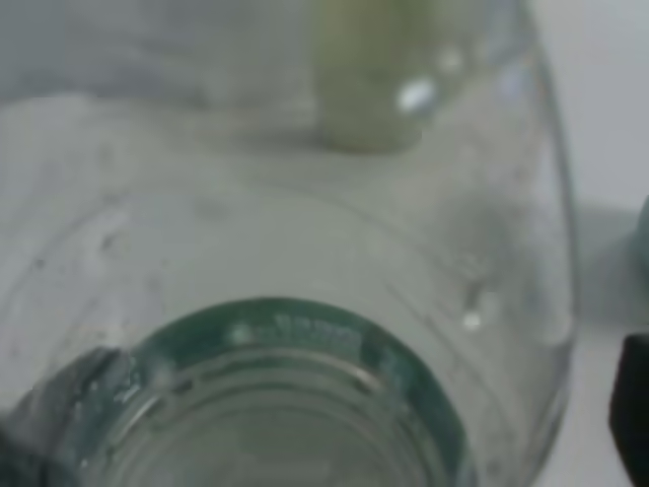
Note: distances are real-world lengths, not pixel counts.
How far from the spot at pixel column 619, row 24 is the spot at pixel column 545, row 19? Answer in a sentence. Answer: The spot at pixel column 619, row 24 lies at a distance from the spot at pixel column 545, row 19 of about 4.0 centimeters.
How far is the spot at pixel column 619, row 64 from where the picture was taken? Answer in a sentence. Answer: The camera sees the spot at pixel column 619, row 64 at a depth of 31.2 centimeters.
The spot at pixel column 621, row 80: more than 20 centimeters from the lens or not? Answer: Yes
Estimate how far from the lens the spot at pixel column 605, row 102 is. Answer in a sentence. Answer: Along the camera's viewing axis, the spot at pixel column 605, row 102 is 28.8 centimeters out.
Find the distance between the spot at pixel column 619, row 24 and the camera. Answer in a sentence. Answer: The camera sees the spot at pixel column 619, row 24 at a depth of 34.0 centimeters.
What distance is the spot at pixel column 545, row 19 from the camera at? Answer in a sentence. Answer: The distance from the camera to the spot at pixel column 545, row 19 is 34.4 centimeters.
